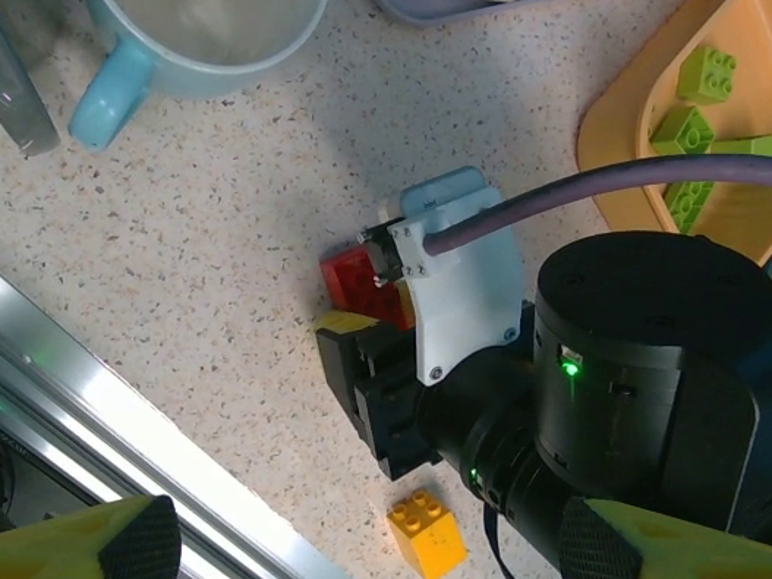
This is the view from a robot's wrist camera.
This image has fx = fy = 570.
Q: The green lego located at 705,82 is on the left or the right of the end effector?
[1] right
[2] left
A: [1]
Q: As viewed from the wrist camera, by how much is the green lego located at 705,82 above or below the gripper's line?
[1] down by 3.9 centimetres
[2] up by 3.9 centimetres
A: [2]
